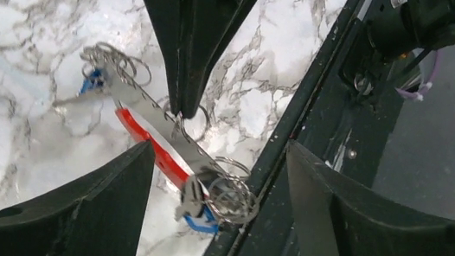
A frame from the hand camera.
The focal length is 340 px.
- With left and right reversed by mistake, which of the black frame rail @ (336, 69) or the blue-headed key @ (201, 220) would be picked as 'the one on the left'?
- the black frame rail
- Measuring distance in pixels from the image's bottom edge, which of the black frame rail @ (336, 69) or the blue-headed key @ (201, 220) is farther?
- the black frame rail
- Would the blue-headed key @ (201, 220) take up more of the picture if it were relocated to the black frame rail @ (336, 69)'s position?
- no
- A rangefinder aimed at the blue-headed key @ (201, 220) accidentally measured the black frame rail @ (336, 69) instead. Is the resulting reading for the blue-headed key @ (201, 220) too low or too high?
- too high
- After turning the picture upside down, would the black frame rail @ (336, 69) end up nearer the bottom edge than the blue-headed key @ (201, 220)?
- yes
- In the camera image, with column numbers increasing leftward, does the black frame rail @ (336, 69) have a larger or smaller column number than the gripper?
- smaller
